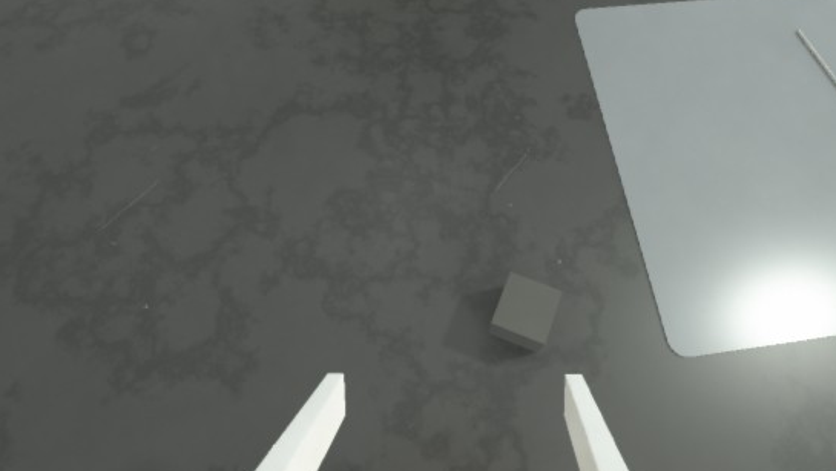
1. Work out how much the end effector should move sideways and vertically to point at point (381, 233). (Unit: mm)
left by 52, then up by 28
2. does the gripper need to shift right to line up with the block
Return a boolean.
true
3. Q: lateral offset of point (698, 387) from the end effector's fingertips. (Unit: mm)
right by 124
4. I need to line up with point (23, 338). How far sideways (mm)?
left by 233
